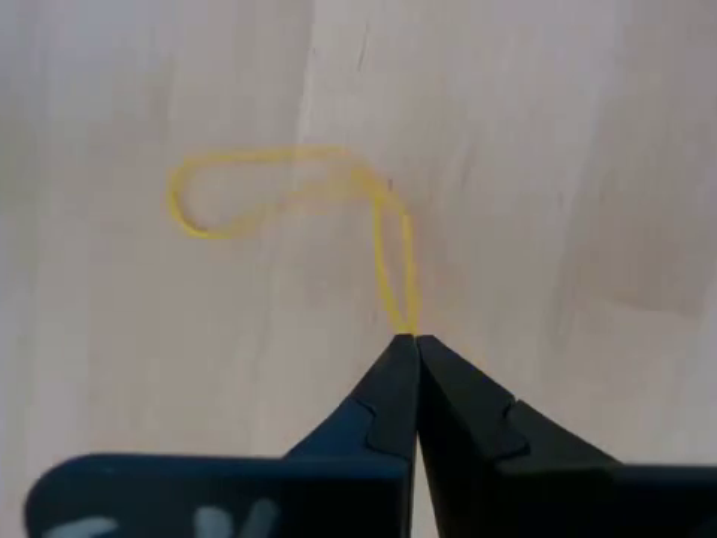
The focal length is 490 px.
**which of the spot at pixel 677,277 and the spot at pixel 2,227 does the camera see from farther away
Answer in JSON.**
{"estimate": "spot at pixel 2,227"}

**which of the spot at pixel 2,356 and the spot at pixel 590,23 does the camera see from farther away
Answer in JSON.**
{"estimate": "spot at pixel 2,356"}

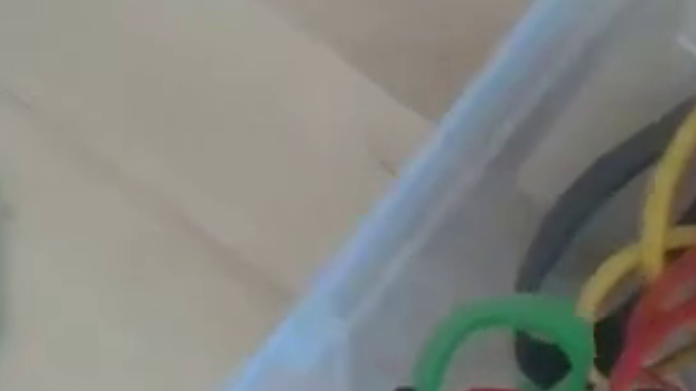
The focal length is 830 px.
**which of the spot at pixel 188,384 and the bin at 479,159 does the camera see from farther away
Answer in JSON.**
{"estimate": "spot at pixel 188,384"}

